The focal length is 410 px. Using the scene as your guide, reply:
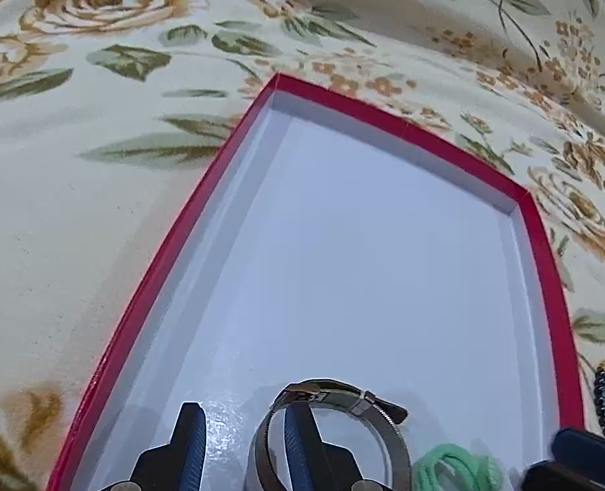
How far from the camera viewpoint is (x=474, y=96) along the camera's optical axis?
16.72 inches

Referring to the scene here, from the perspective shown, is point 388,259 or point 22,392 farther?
point 388,259

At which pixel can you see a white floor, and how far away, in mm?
(356, 255), 213 mm

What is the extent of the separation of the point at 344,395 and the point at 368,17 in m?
0.459

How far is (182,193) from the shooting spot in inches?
8.07

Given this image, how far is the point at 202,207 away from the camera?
183mm

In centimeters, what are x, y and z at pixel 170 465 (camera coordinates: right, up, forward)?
(-2.9, -5.0, 8.0)

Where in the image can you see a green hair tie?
(461,475)

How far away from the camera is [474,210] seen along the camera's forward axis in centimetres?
28.3

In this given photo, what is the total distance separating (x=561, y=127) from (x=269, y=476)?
59.0 cm

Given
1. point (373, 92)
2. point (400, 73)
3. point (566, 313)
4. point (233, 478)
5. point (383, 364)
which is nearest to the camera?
point (233, 478)

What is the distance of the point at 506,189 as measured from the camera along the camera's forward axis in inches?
11.47

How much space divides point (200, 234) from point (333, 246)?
68 millimetres

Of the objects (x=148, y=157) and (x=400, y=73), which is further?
(x=400, y=73)

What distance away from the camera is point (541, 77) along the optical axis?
489 millimetres

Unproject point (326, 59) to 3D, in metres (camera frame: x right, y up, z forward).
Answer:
(0.029, 0.190, 0.386)

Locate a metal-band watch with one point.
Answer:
(336, 440)

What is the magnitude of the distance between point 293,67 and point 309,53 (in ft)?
0.151

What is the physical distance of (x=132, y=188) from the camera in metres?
0.200

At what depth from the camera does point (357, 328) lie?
18.1cm
